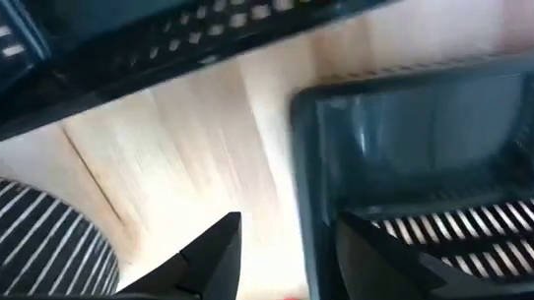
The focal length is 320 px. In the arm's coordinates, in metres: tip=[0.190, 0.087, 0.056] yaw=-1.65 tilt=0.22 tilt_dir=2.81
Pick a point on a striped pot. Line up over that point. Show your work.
Striped pot: pixel (21, 257)
Where the gripper would land: (293, 143)
Offset right in the image ~ -0.125 m
Offset up in the image ~ -0.037 m
Image right, in the arm's axes = (cos(yaw), sin(yaw)) = (cos(-1.65), sin(-1.65)) = (-0.079, -0.997)
Image up, in the arm's axes = (-sin(yaw), cos(yaw)) = (0.997, -0.079)
Move = offset right * image right + offset up * image up = -0.125 * (-0.079, -0.997) + (-0.037) * (0.997, -0.079) = (-0.027, 0.128) m
New position = tip + move = (0.190, 0.087) + (-0.027, 0.128) = (0.163, 0.215) m
Length of the move = sqrt((-0.027)**2 + 0.128**2) = 0.131 m
Already lined up (within 0.02 m)? 0.131 >= 0.02, so no
